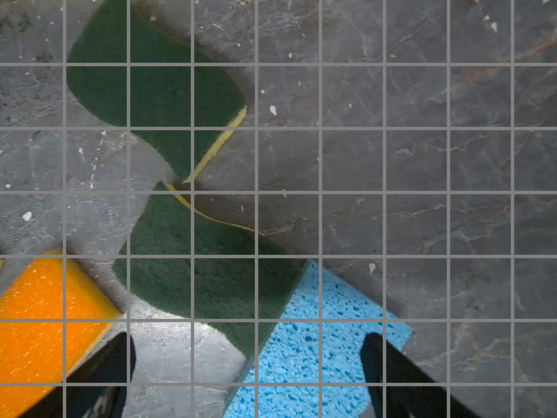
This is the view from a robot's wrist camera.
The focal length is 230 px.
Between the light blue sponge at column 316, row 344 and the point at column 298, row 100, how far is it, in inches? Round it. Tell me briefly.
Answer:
Straight line: 6 inches.
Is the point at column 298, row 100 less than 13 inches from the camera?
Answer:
Yes.
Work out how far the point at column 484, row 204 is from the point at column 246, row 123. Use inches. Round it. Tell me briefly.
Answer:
7 inches or so.
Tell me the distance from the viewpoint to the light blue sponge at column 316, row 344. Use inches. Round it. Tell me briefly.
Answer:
I'd estimate 6 inches.
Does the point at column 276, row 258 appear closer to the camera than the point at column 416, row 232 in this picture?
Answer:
Yes.
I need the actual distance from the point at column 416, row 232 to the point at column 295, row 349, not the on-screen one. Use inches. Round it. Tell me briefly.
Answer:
Best guess: 4 inches.
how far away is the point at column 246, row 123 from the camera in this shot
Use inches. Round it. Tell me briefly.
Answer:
About 7 inches.
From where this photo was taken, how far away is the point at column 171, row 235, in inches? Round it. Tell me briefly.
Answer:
About 6 inches from the camera.
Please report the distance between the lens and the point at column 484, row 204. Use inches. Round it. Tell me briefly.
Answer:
7 inches from the camera.
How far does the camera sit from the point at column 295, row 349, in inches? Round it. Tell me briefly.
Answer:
Around 6 inches.
